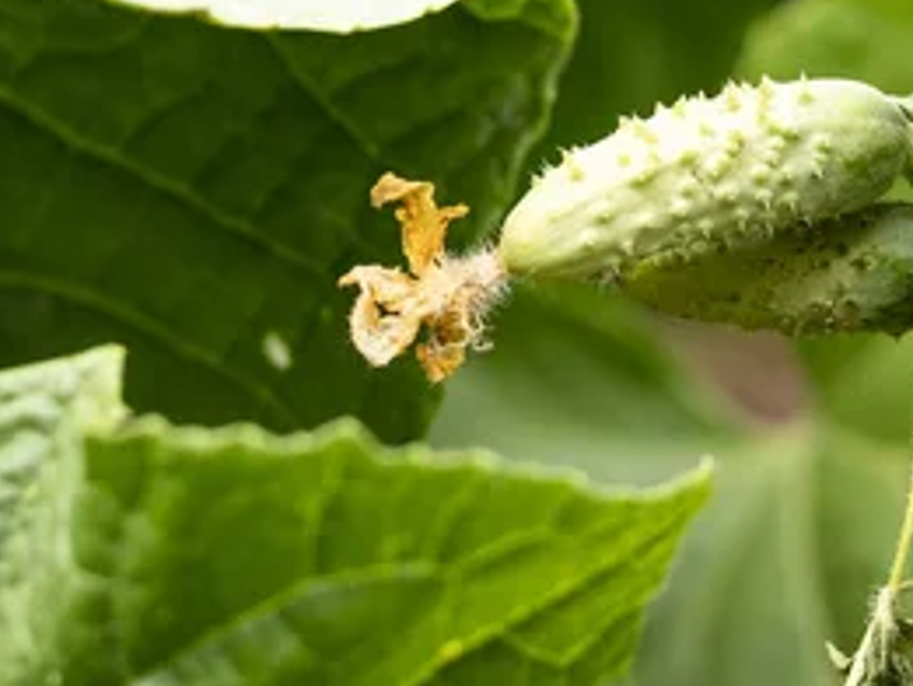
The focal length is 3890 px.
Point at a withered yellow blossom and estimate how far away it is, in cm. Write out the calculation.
Position in the image: (425, 285)
Edge pixels: (418, 183), (432, 379)
Size in pixels = sqrt((432 - 418)^2 + (379 - 183)^2) = 196 px
True size ≈ 1.8 cm
Depth = focal length * true size / size in pixels = 3890 * 1.8 / 196 = 35.7 cm
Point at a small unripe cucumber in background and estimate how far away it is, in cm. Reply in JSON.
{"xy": [715, 180], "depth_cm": 33.8}
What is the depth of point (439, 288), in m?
0.350
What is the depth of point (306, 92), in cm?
40.5
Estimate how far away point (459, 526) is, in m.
0.348
